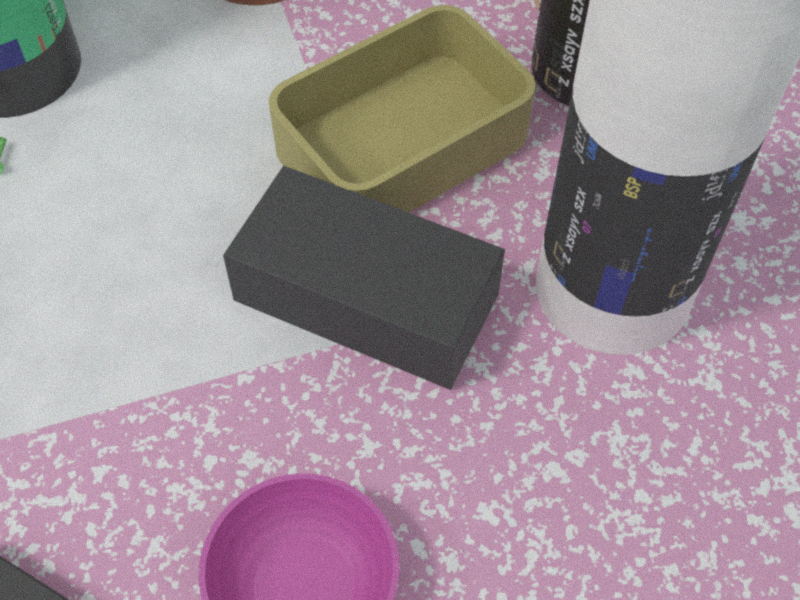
Q1. The box at 365,275 and the tray at 406,110: which one is nearer to the camera?
A1. the box

Q2. Please give distance of the box at 365,275 from pixel 9,450.
A2. 20.5 cm

Q3. Estimate the distance between the camera and pixel 101,314.
A3. 61.1 cm

